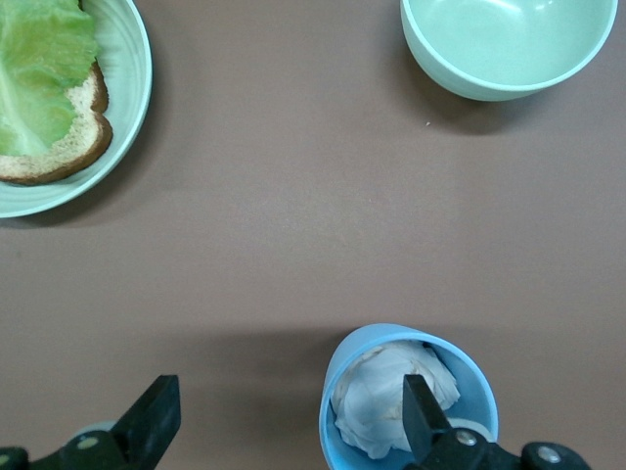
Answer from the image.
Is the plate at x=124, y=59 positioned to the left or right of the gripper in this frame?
left
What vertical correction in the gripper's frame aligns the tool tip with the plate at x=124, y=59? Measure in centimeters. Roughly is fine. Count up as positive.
18
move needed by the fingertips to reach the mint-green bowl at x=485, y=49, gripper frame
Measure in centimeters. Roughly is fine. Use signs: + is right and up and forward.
[13, 19, 13]
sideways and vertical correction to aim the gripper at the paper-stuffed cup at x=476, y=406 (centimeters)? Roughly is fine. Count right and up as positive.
[9, -2]
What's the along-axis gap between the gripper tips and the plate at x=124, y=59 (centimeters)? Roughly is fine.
13
